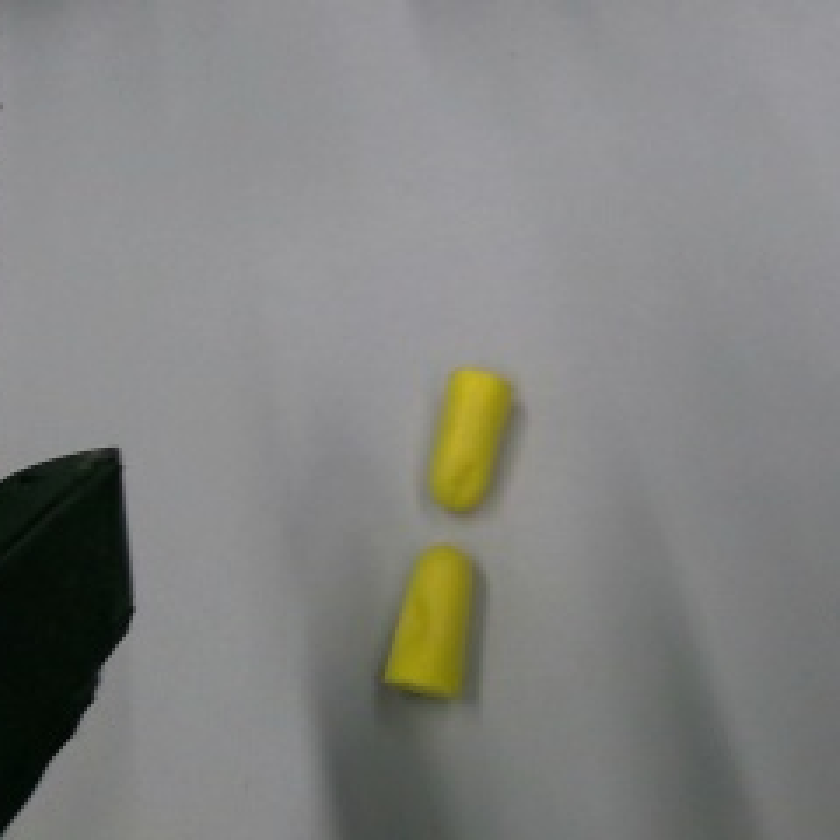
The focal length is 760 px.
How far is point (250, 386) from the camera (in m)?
0.155
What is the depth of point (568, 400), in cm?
14.7
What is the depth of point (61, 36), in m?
0.197
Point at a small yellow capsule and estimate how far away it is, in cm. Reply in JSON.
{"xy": [477, 397], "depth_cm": 13.7}
